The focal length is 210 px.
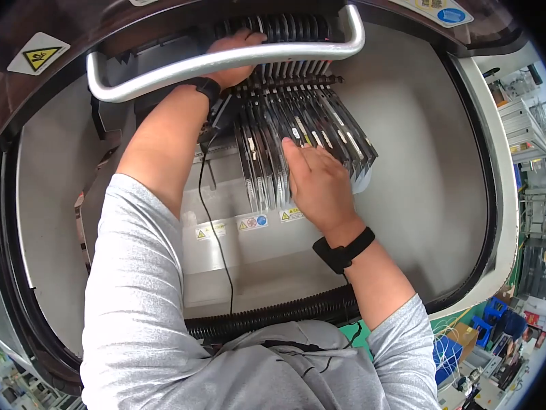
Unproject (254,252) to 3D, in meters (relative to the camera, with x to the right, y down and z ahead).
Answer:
(-0.055, 0.139, 0.611)

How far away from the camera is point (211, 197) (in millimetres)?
629

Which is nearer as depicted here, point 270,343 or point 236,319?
point 270,343

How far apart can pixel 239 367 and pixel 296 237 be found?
432mm

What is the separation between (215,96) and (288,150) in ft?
0.458

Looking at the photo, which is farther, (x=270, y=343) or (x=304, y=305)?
(x=304, y=305)

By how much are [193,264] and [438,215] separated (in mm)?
695

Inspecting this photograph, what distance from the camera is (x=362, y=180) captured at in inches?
16.23

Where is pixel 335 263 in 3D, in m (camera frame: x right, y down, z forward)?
(0.104, 0.095, 0.327)

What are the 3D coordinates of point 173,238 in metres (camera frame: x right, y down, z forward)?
(-0.105, 0.035, 0.202)

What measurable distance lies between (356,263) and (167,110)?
0.331 m

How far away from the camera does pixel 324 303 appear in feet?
1.511

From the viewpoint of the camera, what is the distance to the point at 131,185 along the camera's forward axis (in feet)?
0.564

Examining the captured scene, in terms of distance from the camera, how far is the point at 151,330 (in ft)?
0.438

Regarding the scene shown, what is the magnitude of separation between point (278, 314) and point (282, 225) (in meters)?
0.262

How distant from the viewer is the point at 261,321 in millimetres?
438

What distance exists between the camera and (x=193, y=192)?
24.35 inches

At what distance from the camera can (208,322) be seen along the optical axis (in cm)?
43.5

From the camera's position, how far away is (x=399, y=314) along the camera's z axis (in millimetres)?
234

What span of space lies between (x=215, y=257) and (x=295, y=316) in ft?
1.089
